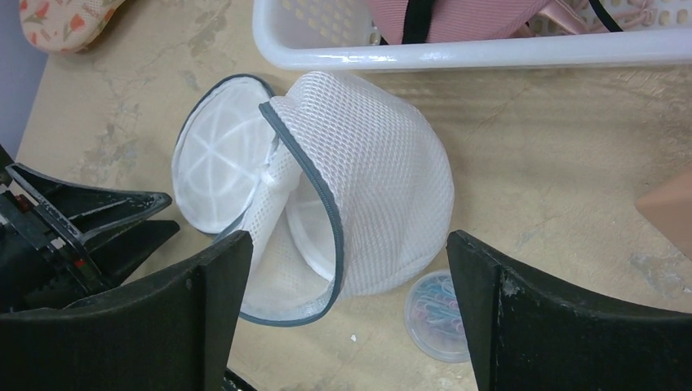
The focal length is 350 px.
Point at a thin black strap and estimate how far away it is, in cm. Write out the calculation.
Position in the image: (411, 30)
Edge pixels: (405, 19), (430, 24)
Size in pixels = √((430 − 405)² + (24 − 19)²) = 25 px
True size ≈ 1.9 cm
Depth = focal length × true size ÷ size in pixels = 350 × 1.9 ÷ 25 = 26.6 cm
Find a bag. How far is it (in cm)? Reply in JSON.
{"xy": [339, 199], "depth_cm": 19.0}
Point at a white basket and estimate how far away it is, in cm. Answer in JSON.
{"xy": [316, 34], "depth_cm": 27.0}
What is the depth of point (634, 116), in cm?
24.2
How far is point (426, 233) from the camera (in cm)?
24.1
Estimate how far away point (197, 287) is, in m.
0.097
